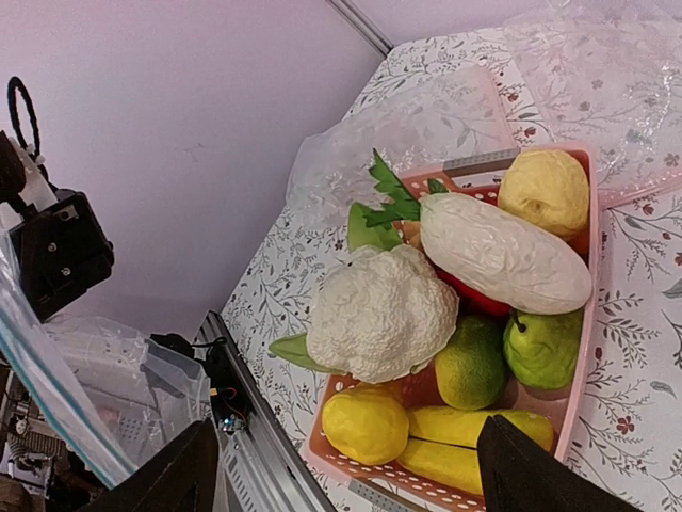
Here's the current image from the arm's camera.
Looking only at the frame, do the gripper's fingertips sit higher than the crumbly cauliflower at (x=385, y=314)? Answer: no
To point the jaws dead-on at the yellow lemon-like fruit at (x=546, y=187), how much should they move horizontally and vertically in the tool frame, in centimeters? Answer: right 12.8 cm and up 3.9 cm
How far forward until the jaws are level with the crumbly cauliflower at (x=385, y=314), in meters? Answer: about 0.136 m
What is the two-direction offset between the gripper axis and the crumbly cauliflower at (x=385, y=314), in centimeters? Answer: right 2.7 cm and down 5.0 cm
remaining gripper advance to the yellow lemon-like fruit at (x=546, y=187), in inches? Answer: about 5.5 in
